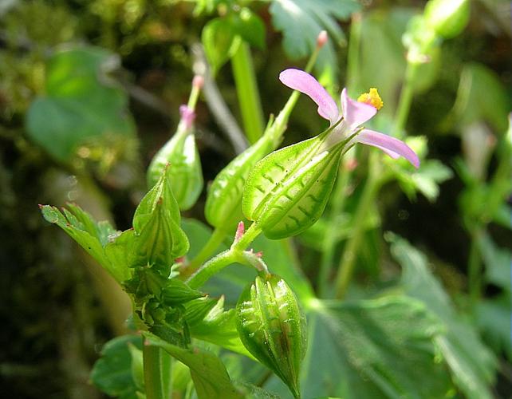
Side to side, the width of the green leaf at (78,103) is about 1.2 cm.
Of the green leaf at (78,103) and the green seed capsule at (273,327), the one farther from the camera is the green leaf.
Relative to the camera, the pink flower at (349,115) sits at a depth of 5.1 cm.
